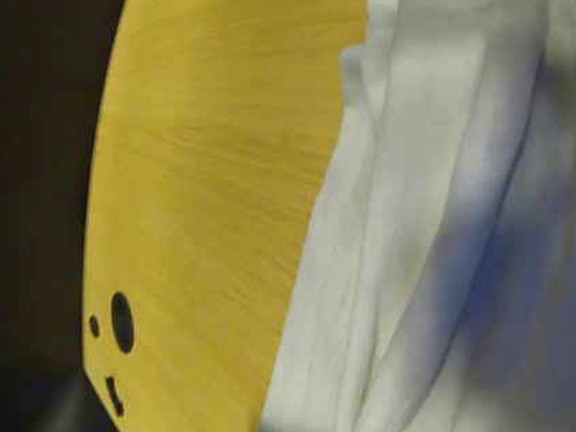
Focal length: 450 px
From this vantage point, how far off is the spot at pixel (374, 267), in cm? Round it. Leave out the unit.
13
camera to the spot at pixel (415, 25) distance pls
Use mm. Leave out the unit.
126
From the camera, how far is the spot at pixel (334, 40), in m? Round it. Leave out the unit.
0.17
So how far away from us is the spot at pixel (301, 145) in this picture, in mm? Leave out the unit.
184
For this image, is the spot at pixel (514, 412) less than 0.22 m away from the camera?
Yep
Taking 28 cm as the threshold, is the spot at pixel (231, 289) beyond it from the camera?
Nope
